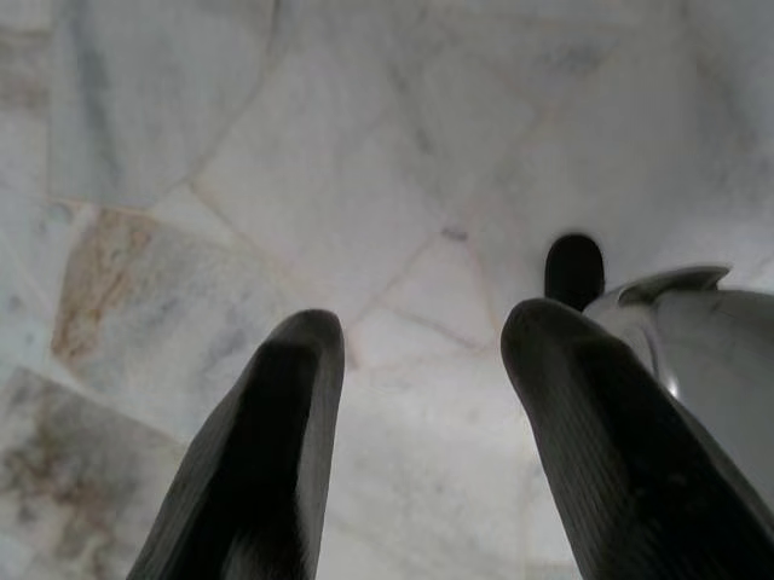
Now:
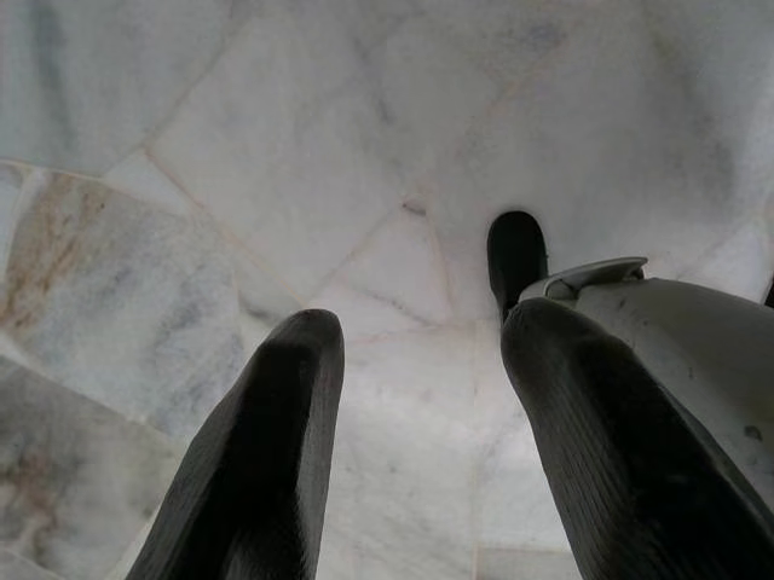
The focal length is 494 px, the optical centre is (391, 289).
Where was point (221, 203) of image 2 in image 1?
[264, 233]
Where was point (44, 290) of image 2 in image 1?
[95, 320]
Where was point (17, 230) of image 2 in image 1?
[69, 263]
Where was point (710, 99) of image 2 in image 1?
[754, 116]
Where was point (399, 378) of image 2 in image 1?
[444, 400]
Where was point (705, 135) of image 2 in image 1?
[750, 152]
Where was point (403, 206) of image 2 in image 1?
[443, 232]
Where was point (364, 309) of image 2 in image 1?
[408, 334]
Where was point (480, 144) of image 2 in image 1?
[520, 169]
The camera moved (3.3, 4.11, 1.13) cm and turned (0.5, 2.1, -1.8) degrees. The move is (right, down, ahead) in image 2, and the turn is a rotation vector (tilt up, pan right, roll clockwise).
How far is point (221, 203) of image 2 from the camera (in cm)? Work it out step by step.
Same point in image 1: (264, 233)
Lens distortion: small
Without the rotation = (264, 233) rotated by (-0.5, -2.1, 1.8) degrees = (246, 233)
Parallax in y = 233 - 203 = 30 px
Pixels from centre = 233 - 289 = -56 px
Depth = (focal length * move down - pixels from centre * move ahead) / parallax = (494 * 4.11 - (-56) * 1.13) / 30 = (2030.34 - (-63.28)) / 30 = 2093.62 / 30 = 69.8 cm
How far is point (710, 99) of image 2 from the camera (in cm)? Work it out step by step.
Same point in image 1: (754, 116)
Lens distortion: small
Without the rotation = (754, 116) rotated by (-0.5, -2.1, 1.8) degrees = (731, 136)
Parallax in y = 136 - 99 = 37 px
Pixels from centre = 136 - 289 = -153 px
Depth = (focal length * move down - pixels from centre * move ahead) / parallax = (494 * 4.11 - (-153) * 1.13) / 37 = (2030.34 - (-172.89)) / 37 = 2203.23 / 37 = 59.5 cm
